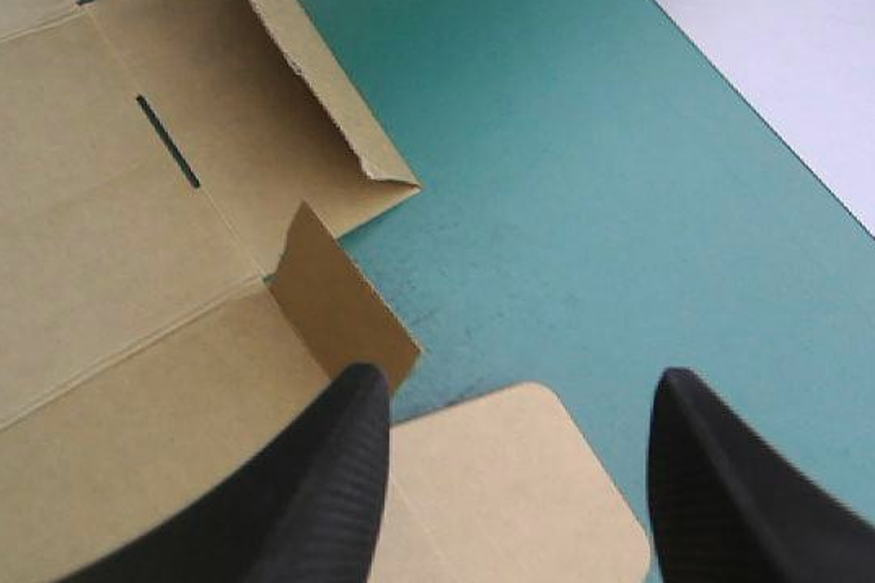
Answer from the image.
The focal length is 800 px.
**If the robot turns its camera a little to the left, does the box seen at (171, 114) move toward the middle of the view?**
yes

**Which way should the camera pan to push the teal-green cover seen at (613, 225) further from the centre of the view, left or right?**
left

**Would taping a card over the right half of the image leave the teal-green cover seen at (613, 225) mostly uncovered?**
no

